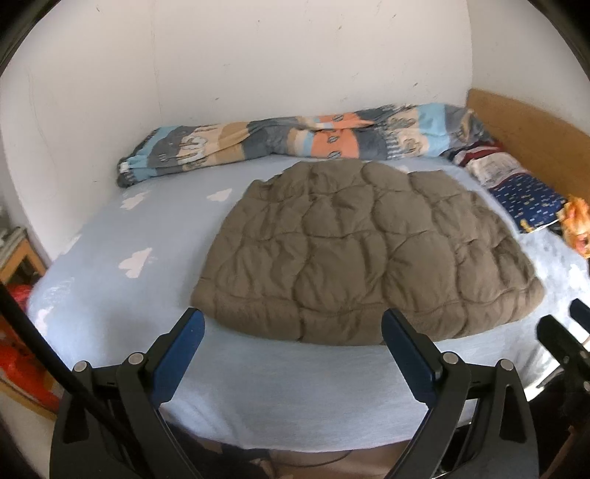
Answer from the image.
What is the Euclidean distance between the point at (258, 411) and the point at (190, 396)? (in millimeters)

90 mm

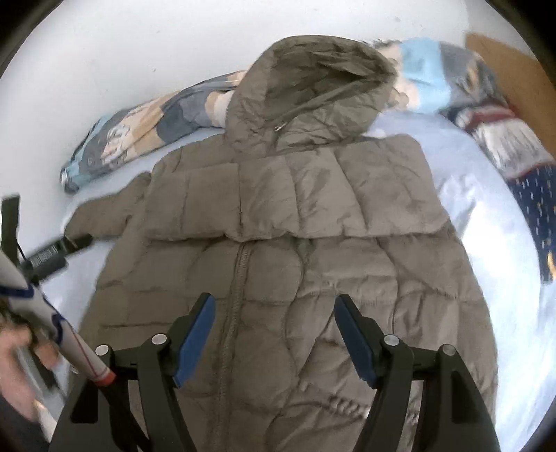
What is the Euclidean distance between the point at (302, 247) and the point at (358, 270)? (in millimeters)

59 mm

